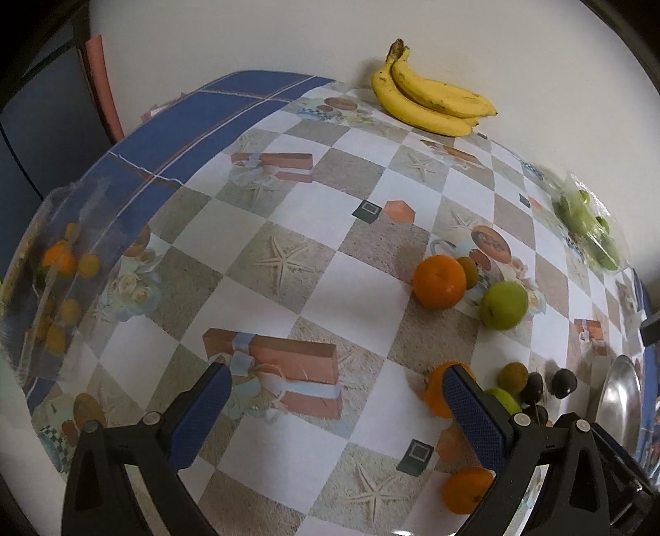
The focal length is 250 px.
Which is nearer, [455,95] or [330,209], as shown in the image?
[330,209]

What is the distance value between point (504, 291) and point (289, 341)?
0.538 feet

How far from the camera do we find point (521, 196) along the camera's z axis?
27.0 centimetres

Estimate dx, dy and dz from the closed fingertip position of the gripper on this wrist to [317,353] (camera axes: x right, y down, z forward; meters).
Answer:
(-0.011, 0.007, 0.034)

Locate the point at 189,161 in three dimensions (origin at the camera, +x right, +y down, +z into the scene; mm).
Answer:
(-172, -153, 236)

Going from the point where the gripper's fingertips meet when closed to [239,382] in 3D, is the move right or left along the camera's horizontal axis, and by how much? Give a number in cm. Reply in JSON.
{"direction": "left", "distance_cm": 6.2}

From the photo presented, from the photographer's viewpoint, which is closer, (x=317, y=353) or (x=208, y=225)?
(x=317, y=353)

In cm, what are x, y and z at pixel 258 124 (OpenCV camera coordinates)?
(-10.1, -22.1, 27.3)

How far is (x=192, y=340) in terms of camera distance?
15.8 cm

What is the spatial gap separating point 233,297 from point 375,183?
0.173m

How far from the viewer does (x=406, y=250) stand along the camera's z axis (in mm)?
207

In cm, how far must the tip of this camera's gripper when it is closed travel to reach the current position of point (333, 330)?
4.3

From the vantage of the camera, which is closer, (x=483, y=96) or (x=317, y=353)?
(x=317, y=353)

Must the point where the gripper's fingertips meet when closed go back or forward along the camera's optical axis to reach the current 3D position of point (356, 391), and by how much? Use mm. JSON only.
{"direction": "forward", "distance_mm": 26}

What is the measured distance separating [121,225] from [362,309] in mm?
261

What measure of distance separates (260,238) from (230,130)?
0.651 ft

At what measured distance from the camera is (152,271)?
0.176m

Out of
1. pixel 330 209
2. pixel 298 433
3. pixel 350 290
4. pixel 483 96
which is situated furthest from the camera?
pixel 483 96

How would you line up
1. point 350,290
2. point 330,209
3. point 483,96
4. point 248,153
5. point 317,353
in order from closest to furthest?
point 317,353, point 350,290, point 330,209, point 248,153, point 483,96

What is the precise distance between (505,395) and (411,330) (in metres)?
0.086

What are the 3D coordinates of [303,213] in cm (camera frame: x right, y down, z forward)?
(-2.7, -6.7, 21.2)

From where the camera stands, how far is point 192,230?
196 millimetres

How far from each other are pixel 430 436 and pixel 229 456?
136mm

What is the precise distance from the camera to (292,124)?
0.275 m

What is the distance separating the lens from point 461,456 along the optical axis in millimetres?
139

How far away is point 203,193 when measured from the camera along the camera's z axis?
0.707 ft

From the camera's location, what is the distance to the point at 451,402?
9.5cm
